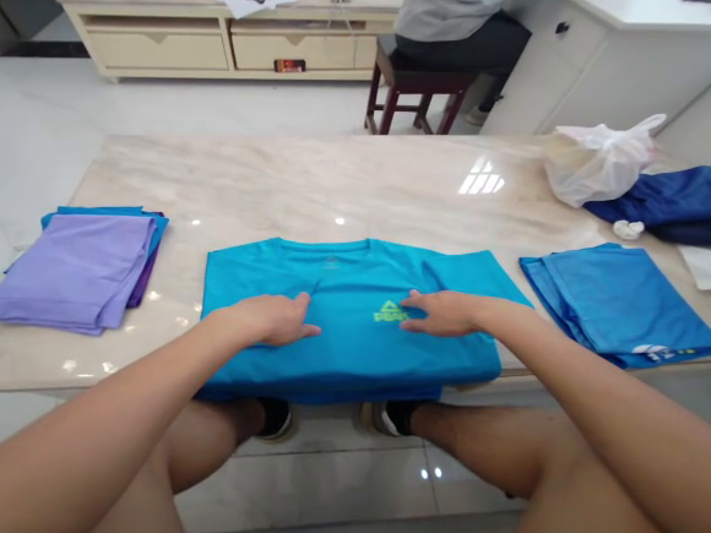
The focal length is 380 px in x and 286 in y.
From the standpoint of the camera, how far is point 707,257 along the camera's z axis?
2.309 feet

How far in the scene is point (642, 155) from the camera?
27.68 inches

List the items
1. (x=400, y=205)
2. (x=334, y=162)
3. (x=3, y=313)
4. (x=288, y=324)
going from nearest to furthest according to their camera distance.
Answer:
1. (x=288, y=324)
2. (x=3, y=313)
3. (x=400, y=205)
4. (x=334, y=162)

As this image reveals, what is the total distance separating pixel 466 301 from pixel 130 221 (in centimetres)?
52.2

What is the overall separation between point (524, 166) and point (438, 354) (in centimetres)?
61.1

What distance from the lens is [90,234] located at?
56.2cm

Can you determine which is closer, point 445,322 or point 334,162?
point 445,322

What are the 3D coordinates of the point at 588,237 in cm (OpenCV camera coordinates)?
(43.1, -7.3, 74.2)

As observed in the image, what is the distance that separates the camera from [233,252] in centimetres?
62.1

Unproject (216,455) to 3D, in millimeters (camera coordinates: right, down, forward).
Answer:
(-163, 292, 452)

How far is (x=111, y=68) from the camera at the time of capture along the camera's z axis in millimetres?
1676

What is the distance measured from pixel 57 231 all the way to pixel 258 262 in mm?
323

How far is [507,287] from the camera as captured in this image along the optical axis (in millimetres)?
638

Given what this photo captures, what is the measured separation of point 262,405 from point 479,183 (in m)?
0.699

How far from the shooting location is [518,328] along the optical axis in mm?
378

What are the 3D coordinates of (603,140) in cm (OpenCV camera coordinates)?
(44.1, -29.9, 70.0)

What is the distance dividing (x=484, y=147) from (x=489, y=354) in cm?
67.5

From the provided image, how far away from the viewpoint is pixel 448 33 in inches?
40.96

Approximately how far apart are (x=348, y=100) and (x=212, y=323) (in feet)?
6.037

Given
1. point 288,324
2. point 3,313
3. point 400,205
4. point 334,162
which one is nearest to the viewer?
point 288,324

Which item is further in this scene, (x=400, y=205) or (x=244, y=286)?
(x=400, y=205)

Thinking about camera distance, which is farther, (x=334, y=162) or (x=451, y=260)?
(x=334, y=162)

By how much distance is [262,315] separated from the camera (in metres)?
0.380
